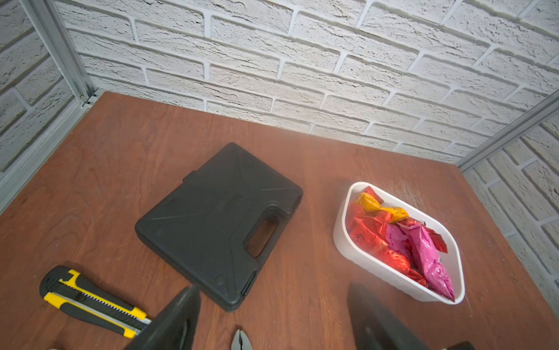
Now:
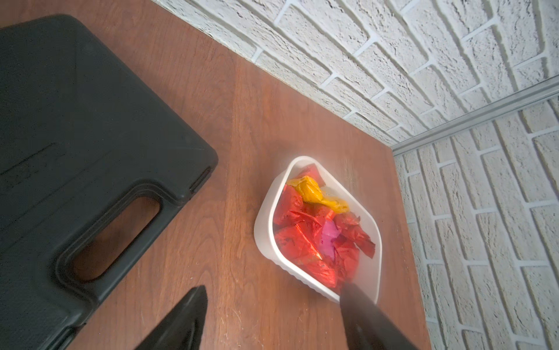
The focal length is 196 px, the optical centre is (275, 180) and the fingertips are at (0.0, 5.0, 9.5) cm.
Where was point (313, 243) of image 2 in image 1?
[379, 235]
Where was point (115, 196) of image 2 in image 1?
[261, 214]
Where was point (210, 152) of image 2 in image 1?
[298, 188]
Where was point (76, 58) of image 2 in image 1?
[238, 158]
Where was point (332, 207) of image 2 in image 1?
[390, 211]
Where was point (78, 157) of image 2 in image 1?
[245, 198]
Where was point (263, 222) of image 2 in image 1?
[338, 229]
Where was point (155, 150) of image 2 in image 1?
[272, 191]
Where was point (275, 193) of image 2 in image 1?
[343, 209]
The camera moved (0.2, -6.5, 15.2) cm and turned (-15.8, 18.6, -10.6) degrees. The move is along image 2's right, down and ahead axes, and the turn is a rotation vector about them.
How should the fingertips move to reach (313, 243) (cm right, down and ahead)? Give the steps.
Match in image 1: (379, 235)
Lens distortion: small
Corrected for the turn = (379, 235) rotated by (15.8, -18.6, 10.6) degrees = (299, 187)
Shift in y = 187 - 243 = -56 px
Pixels from centre = 187 - 180 = 7 px
Depth = (focal length · move down - pixels from centre · move ahead) / shift = (196 · (-6.5) - 7 · 15.2) / (-56) = (-1274 - 106.4) / (-56) = -1380.4 / (-56) = 24.7 cm
Right of the camera ≈ 4.9 cm
Down from the camera ≈ 7.4 cm
From the fingertips = (right, down, depth) - fingertips = (4.9, 7.4, 24.7) - (0.0, 5.0, 9.5) = (4.9, 2.4, 15.2) cm
Between the fingers? no
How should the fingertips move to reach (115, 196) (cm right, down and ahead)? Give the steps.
Match in image 1: (261, 214)
Lens distortion: small
Corrected for the turn = (261, 214) rotated by (15.8, -18.6, 10.6) degrees = (192, 150)
Shift in x = 192 - 115 = 77 px
Pixels from centre = 192 - 275 = -83 px
Depth = (focal length · move right - pixels from centre · move ahead) / shift = (196 · 0.2 - (-83) · 15.2) / 77 = (39.2 - (-1261.6)) / 77 = 1300.8 / 77 = 16.9 cm
Right of the camera ≈ -13.8 cm
Down from the camera ≈ 1.2 cm
From the fingertips = (right, down, depth) - fingertips = (-13.8, 1.2, 16.9) - (0.0, 5.0, 9.5) = (-13.8, -3.8, 7.4) cm
Between the fingers? no
